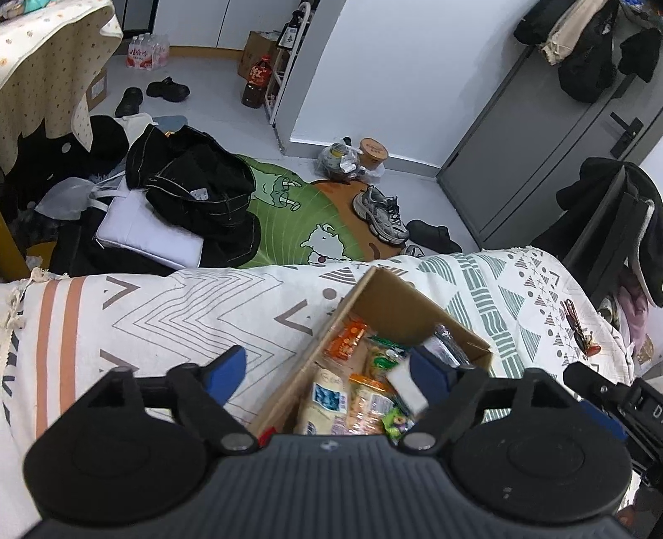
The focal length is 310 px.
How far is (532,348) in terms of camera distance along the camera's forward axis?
17.50 inches

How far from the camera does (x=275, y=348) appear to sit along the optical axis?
29.9cm

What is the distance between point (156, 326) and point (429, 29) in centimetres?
129.9

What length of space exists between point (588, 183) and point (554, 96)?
59.1 centimetres

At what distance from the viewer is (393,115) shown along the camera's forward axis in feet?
4.095

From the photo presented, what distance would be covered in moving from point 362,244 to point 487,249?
0.735m

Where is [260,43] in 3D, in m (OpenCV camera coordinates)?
(-0.391, -1.252, 1.352)

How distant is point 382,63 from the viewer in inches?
39.75

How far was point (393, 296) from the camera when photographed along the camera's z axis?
301 mm

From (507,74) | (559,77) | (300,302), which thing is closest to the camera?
(300,302)

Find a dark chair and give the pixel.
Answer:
(616, 231)

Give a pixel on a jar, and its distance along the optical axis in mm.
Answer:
[374, 152], 1232 mm

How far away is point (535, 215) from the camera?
3.783 ft

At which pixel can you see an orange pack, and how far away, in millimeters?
[346,338], 313 millimeters

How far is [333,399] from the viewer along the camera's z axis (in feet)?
0.817

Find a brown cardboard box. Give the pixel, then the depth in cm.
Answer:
(399, 302), 30.3 cm

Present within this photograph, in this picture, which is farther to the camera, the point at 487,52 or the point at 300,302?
the point at 487,52

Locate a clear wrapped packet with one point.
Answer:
(440, 344)

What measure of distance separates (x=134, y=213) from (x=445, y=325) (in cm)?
73.6

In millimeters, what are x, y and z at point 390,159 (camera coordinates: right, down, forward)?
(294, -547, 1457)

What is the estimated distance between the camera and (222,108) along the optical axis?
131.8 centimetres

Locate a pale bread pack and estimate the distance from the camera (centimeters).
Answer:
(326, 401), 24.4 centimeters

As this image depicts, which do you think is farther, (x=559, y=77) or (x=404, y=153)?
(x=404, y=153)
